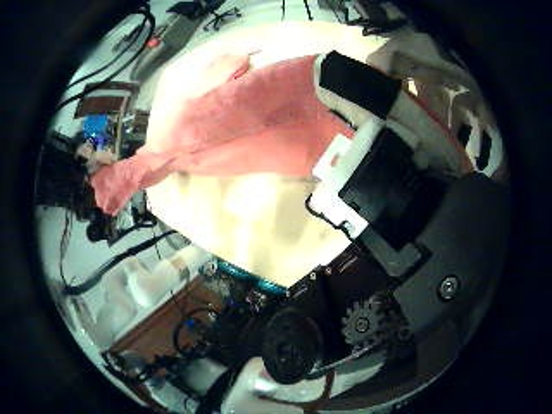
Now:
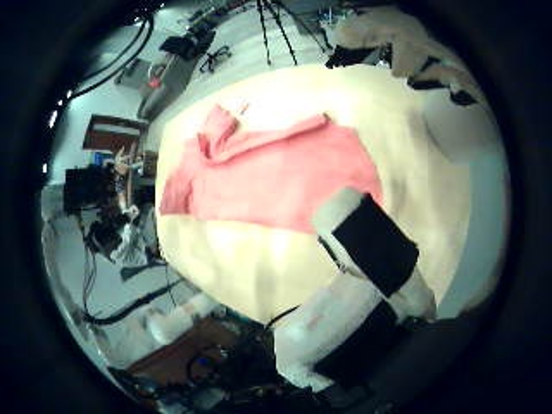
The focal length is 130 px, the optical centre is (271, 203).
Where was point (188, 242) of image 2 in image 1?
[180, 182]
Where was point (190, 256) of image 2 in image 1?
[181, 199]
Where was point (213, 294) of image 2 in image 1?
[204, 243]
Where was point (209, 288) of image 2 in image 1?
[201, 237]
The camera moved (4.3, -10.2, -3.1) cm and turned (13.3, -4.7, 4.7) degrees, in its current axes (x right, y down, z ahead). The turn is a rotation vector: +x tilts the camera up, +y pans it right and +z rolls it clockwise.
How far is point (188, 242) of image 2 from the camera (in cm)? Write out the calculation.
Match in image 1: (180, 182)
Lens distortion: too large to triangulate
Depth ~ 43.4 cm
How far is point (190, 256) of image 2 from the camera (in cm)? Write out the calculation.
Match in image 1: (181, 199)
Lens distortion: too large to triangulate
Depth ~ 43.9 cm
